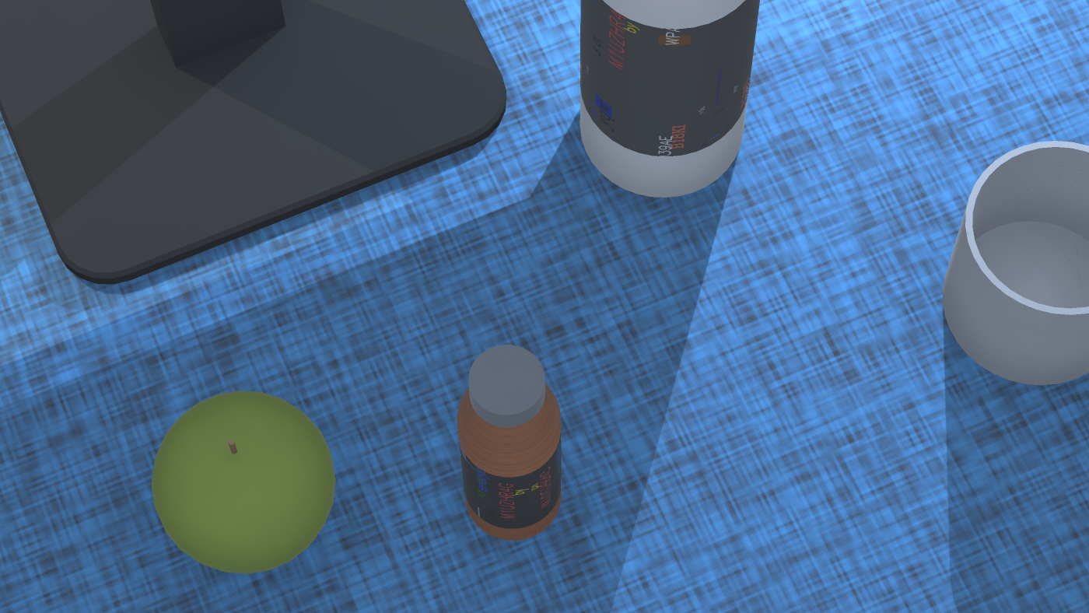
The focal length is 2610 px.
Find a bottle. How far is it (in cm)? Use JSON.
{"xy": [510, 444], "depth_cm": 103.9}
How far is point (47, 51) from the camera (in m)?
1.223
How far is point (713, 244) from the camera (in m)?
1.189
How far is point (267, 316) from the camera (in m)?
1.176
